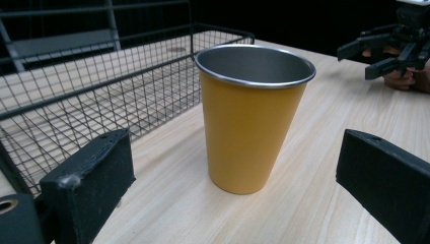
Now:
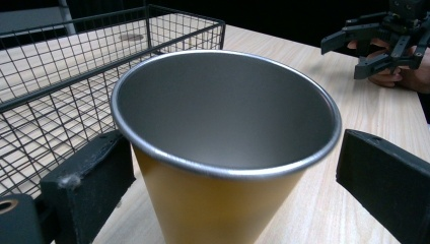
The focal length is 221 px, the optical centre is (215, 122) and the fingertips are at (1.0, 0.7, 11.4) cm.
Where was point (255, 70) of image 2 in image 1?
[272, 56]
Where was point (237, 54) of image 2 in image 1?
[261, 46]
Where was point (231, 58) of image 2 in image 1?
[254, 50]
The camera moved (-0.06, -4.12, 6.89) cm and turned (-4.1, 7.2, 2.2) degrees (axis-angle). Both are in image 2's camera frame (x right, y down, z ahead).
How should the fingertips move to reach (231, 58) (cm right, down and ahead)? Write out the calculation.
Match in image 1: (254, 50)
Lens distortion: small
Without the rotation = (254, 50) rotated by (4.1, -7.2, -2.2) degrees = (223, 32)
Parallax in y = 32 - 58 = -26 px
Pixels from centre = 32 - 122 = -90 px
Depth = (focal length * move down - pixels from centre * move ahead) / parallax = (221 * (-4.12) - (-90) * 6.89) / (-26) = (-910.52 - (-620.1)) / (-26) = -290.42 / (-26) = 11.2 cm
Right of the camera = (x - centre x) * depth / focal length = (231 - 215) * 11.2 / 221 = 0.8 cm
Down from the camera = (y - centre y) * depth / focal length = (58 - 122) * 11.2 / 221 = -3.2 cm
From the fingertips = (right, down, depth) - fingertips = (0.8, -3.2, 11.2) - (1.0, 0.7, 11.4) = (-0.2, -3.9, -0.2) cm
Would closing now pinch that exact spot? no
